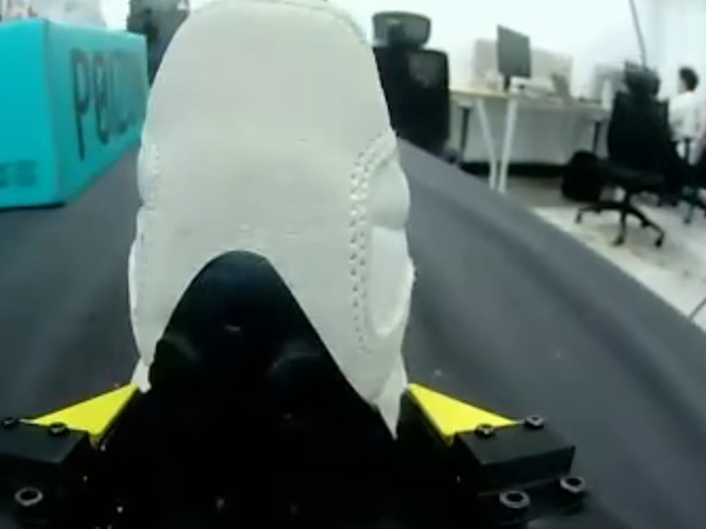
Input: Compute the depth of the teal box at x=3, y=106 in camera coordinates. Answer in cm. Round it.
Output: 25 centimetres
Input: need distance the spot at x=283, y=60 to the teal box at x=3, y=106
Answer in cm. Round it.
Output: 32 centimetres
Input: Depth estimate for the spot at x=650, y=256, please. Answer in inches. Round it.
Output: 89 inches
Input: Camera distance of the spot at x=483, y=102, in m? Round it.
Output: 3.02 metres
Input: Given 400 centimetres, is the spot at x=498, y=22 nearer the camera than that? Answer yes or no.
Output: yes
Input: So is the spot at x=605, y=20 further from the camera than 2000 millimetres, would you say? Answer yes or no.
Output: yes
